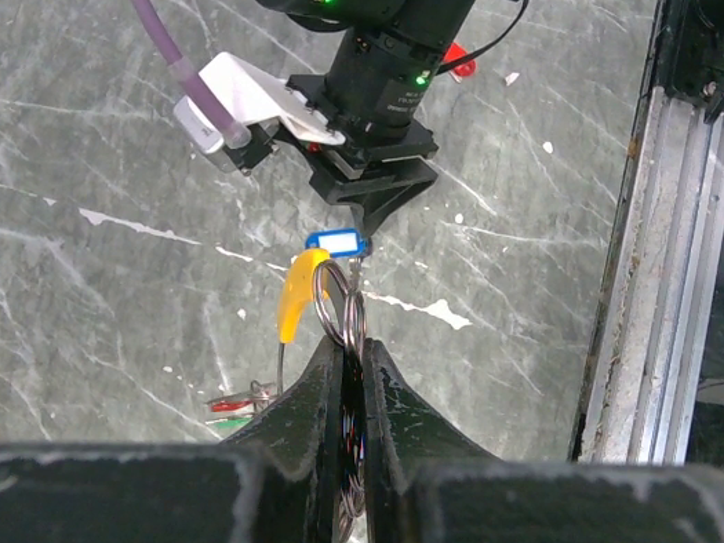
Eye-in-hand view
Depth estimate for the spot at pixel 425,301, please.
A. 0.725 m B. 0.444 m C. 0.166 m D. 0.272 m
B
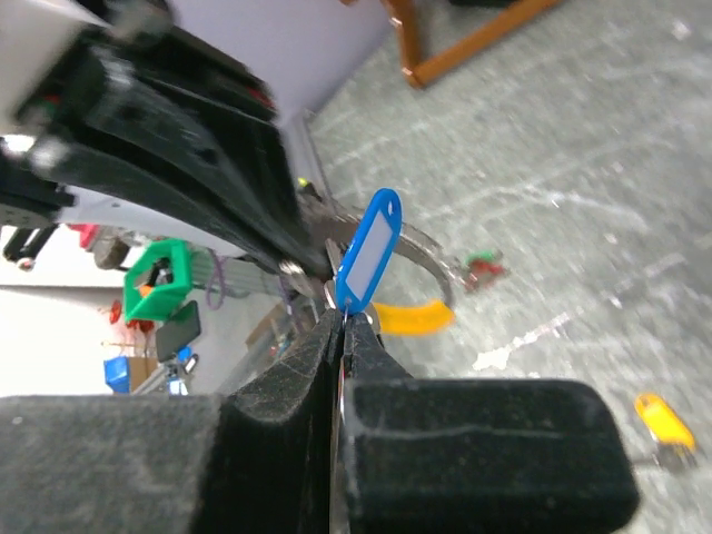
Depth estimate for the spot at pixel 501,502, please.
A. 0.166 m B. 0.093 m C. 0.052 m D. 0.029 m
D
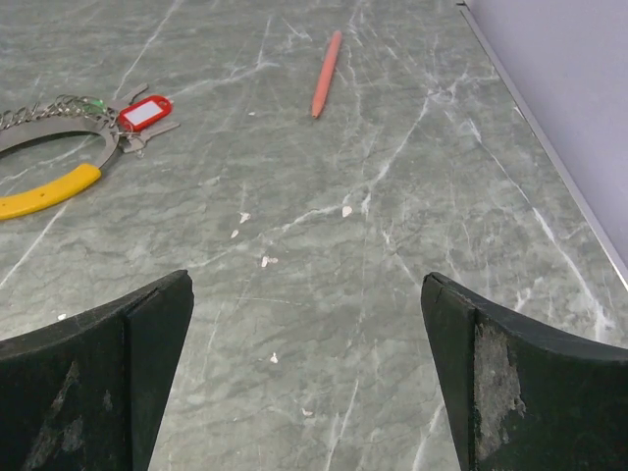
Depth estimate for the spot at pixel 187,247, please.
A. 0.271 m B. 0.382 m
A
